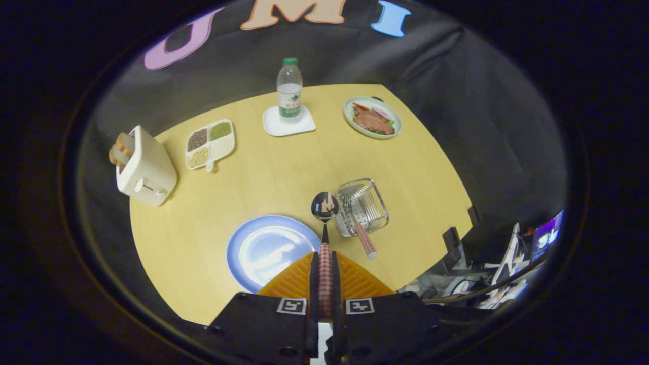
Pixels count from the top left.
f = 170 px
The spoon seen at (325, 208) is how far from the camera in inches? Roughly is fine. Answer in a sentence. As far as I can tell, the spoon seen at (325, 208) is 8 inches from the camera.
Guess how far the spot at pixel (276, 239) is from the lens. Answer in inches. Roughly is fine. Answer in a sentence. From the lens, the spot at pixel (276, 239) is about 12 inches away.
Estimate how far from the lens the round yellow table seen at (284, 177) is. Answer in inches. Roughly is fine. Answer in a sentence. The round yellow table seen at (284, 177) appears at a camera distance of 15 inches.
